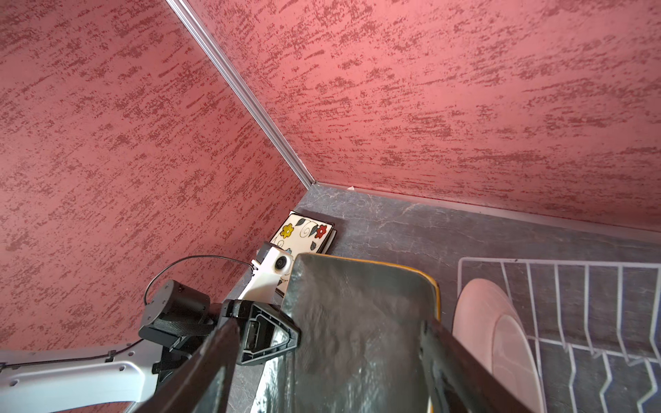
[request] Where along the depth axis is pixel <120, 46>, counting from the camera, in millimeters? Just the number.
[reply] 552
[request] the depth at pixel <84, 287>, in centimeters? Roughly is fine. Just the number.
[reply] 57
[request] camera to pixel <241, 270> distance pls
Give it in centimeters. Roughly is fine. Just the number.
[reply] 82
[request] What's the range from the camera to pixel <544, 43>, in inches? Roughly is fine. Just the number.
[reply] 10
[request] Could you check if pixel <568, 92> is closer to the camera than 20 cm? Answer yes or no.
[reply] No.
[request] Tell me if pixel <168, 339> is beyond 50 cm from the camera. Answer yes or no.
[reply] No.
